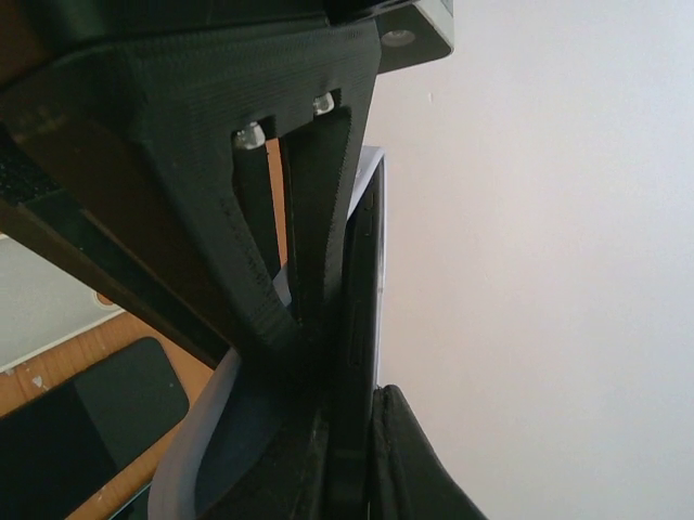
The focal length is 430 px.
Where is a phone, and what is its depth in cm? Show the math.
Position in the image: (71, 439)
Opposite edges: (55, 388), (108, 480)
Apparent size = √((108 - 55)² + (480 - 388)²) = 106 px
Real size ≈ 7.0 cm
Distance from the camera = focal length · real size / apparent size = 430 · 7.0 / 106 = 28.4 cm
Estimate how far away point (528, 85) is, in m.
0.42
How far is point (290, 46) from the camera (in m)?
0.06
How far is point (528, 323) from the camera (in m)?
0.48
